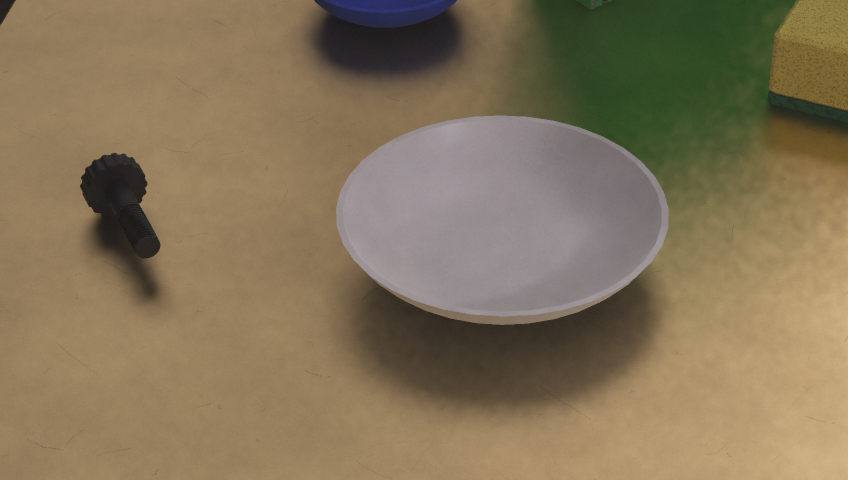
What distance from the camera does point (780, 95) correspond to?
96.4 centimetres

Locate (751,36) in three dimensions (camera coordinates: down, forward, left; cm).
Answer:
(-10.4, 101.8, -16.7)

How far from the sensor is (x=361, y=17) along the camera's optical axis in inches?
39.53

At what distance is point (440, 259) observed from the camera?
2.856 feet

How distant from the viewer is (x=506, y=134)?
0.911 metres

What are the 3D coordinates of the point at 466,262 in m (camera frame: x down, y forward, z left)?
(0.010, 0.869, -0.019)

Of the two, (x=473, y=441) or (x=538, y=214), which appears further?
(x=538, y=214)

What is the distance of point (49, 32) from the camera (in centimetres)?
103.0

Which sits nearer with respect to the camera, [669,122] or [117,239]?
[117,239]

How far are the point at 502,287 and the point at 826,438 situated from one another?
15.4 centimetres

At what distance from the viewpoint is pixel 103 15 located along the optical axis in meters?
1.043

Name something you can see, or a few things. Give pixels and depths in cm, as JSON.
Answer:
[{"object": "bolt", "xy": [121, 199], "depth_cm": 88.2}]

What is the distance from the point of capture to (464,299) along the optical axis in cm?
84.9

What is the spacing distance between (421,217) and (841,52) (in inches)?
8.50

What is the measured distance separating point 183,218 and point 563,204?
6.77 inches

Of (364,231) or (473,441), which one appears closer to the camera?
(473,441)

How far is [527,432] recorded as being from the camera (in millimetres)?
789

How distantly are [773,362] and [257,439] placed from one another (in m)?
0.214
